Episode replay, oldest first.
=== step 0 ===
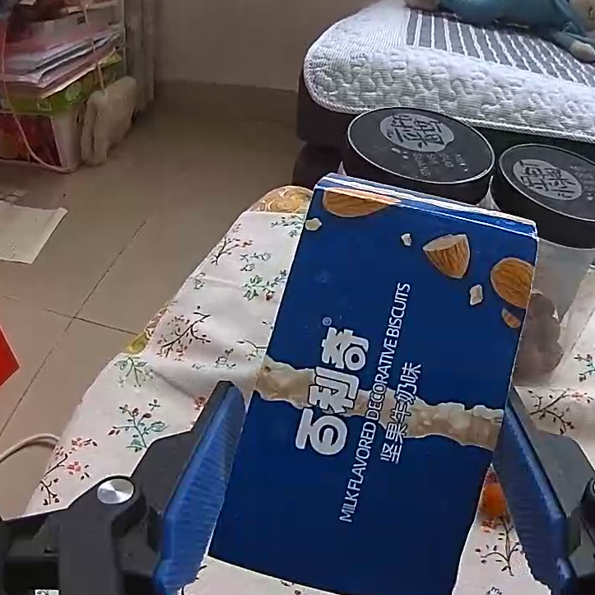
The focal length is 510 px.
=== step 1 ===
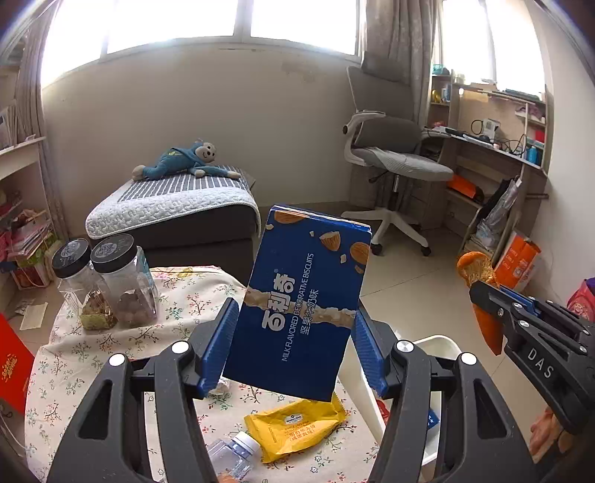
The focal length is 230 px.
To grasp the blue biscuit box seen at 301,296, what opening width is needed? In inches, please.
2.0

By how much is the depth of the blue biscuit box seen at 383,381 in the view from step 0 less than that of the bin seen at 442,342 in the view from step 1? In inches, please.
9.9

